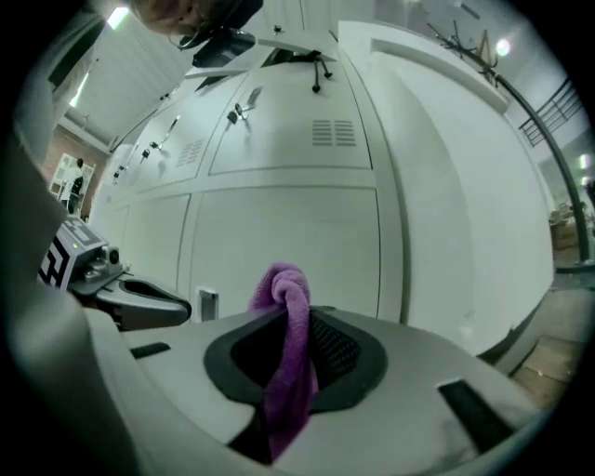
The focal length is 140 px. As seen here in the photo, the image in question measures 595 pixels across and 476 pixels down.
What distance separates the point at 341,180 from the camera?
0.173 meters

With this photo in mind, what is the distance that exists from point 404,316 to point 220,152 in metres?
0.375

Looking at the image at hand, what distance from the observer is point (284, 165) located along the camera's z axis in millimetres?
188

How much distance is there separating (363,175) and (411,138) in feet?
0.268

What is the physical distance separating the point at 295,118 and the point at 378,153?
6.02 inches

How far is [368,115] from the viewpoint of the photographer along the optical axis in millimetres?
187

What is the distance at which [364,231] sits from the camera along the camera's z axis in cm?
15.8

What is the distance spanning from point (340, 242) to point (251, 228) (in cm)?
11.3

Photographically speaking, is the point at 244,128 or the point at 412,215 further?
the point at 244,128

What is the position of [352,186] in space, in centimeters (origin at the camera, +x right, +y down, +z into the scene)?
(7.0, -6.5, 16.9)

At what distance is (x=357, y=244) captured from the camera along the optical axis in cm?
15.7

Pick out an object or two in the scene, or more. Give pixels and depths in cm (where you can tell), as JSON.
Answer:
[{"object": "cloth", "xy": [290, 371]}, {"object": "locker door", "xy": [288, 237], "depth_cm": 16.9}]

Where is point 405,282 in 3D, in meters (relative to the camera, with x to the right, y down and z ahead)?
(0.129, 0.055, 0.141)

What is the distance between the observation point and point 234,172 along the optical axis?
197mm

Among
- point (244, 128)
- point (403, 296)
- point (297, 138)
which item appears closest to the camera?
point (403, 296)

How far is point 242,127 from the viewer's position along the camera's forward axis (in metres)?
0.216

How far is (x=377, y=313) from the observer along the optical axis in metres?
0.140

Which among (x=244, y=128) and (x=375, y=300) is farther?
(x=244, y=128)
